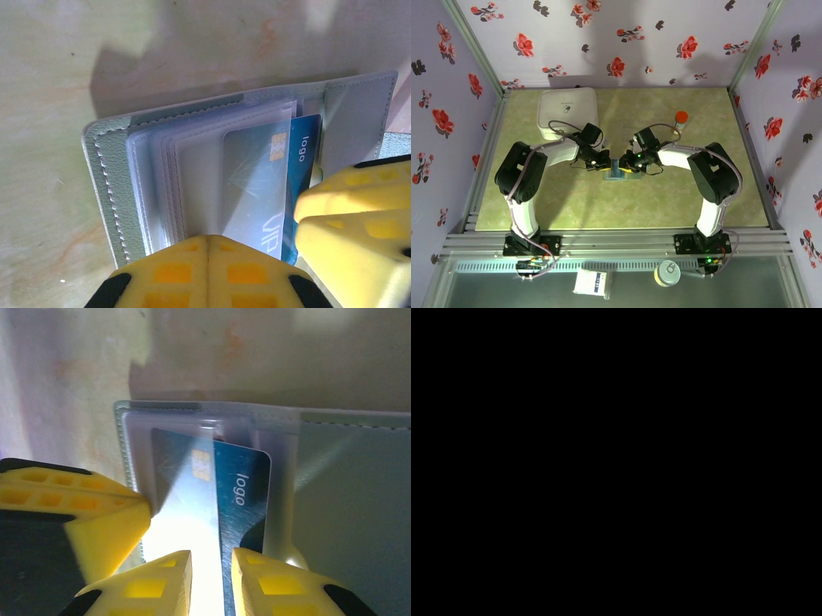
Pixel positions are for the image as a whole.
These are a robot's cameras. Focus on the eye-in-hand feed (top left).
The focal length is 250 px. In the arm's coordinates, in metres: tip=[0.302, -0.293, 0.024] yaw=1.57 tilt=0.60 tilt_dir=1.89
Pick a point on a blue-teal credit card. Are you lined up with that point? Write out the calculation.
Blue-teal credit card: at (305, 147)
Going straight down, the gripper lands at: (208, 232)
Error right in the image ~ 0.050 m
Error up in the image ~ 0.026 m
Image right, in the arm's axes = (cos(yaw), sin(yaw)) = (cos(1.57), sin(1.57)) = (0.001, 1.000)
Image up, in the arm's axes = (-sin(yaw), cos(yaw)) = (-1.000, 0.001)
Move = error right * image right + error up * image up = 0.050 * (0.001, 1.000) + 0.026 * (-1.000, 0.001) = (-0.026, 0.050) m
New position = tip + move = (0.302, -0.293) + (-0.026, 0.050) = (0.276, -0.243) m
Distance to move = sqrt((-0.026)**2 + 0.050**2) = 0.056 m
Lined up (within 0.02 m)? 0.056 >= 0.02, so no
